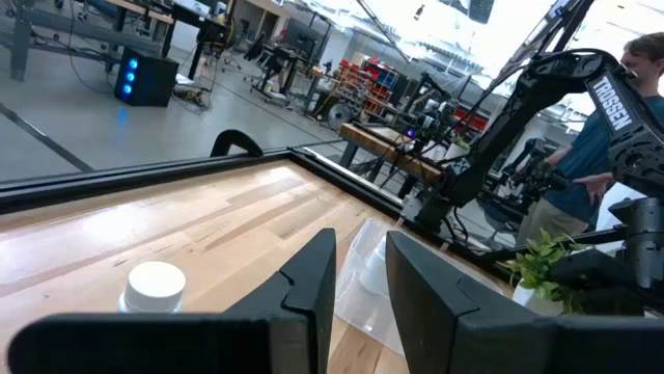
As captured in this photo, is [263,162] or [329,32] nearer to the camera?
[263,162]

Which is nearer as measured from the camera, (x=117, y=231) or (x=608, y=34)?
(x=117, y=231)

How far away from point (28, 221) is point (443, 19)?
4925 millimetres

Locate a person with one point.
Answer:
[593,152]

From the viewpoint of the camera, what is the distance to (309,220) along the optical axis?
604 millimetres

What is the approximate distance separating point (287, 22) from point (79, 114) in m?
2.953

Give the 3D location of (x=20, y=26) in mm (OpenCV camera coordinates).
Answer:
(-2522, -1309, 2681)

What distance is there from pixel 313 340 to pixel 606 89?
1.957ft

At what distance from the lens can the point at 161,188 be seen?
1.605 ft

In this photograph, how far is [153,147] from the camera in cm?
255.5

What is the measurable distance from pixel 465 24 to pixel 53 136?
446.6cm

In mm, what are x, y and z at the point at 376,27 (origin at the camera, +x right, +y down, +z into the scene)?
(571, -2209, 4564)

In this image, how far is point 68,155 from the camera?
2.036 meters

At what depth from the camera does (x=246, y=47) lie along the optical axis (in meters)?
4.731

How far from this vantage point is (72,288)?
290 mm

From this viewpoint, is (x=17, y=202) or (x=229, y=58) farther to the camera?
(x=229, y=58)

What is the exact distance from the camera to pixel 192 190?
526 millimetres

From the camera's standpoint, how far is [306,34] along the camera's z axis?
455.5 cm
